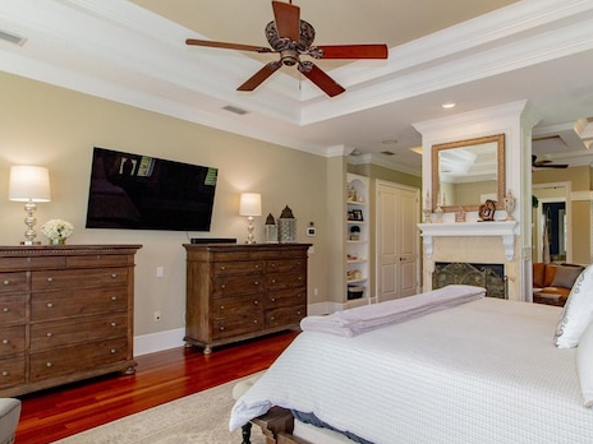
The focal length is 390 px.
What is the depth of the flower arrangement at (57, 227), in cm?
337.5
